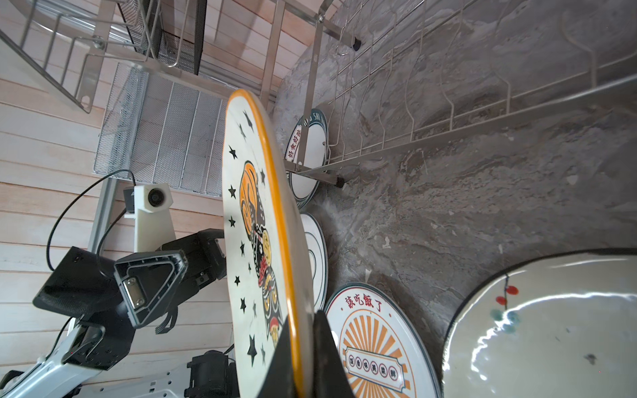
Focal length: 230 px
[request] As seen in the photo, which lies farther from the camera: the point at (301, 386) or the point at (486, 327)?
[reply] the point at (486, 327)
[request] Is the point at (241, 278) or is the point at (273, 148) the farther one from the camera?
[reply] the point at (241, 278)
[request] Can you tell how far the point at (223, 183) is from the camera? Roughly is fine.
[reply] 20 cm
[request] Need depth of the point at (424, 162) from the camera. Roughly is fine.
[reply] 25 cm
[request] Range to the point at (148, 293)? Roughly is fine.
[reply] 21 cm
